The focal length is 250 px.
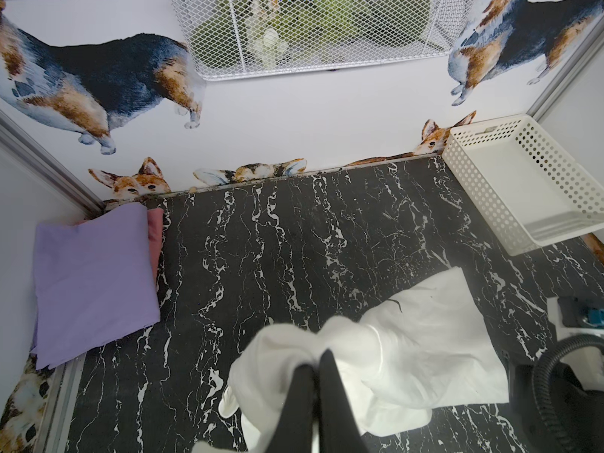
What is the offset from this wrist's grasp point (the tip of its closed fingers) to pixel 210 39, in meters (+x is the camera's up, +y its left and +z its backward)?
(0.260, 0.116, -0.213)

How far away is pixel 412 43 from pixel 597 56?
52.0 cm

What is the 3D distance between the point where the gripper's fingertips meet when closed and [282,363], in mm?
13

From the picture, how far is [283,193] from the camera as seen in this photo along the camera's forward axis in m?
0.658

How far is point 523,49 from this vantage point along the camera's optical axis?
0.512m

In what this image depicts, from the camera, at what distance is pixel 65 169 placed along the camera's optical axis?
0.574 metres

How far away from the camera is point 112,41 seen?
40.5 centimetres

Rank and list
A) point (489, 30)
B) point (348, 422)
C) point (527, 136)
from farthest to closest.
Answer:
1. point (527, 136)
2. point (489, 30)
3. point (348, 422)

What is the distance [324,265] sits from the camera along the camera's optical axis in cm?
56.1

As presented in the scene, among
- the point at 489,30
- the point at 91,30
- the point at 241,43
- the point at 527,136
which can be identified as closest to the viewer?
the point at 241,43

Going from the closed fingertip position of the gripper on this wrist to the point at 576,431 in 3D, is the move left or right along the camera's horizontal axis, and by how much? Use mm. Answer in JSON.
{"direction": "right", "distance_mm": 190}

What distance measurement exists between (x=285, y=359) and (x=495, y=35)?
0.686 meters

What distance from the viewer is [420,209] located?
0.620 m

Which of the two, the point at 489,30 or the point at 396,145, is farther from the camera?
the point at 396,145

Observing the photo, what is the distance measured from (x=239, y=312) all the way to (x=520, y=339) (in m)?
0.555

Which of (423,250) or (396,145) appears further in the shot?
(396,145)

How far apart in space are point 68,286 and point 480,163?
38.85 inches

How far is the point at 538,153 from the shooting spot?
0.641m

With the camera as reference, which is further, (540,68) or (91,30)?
(540,68)

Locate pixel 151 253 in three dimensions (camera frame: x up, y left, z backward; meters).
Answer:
(-0.053, 0.322, -0.569)

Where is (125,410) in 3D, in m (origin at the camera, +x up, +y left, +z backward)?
(-0.292, 0.295, -0.455)

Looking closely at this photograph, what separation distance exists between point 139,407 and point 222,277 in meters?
0.239

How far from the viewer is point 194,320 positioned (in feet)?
1.703

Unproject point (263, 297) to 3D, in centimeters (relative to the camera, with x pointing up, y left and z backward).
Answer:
(-13.7, 7.7, -53.4)

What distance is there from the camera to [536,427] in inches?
7.77

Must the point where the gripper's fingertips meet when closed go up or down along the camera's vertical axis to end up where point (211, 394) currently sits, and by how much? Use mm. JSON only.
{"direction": "down", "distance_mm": 225}

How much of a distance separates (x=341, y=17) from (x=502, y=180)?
608 millimetres
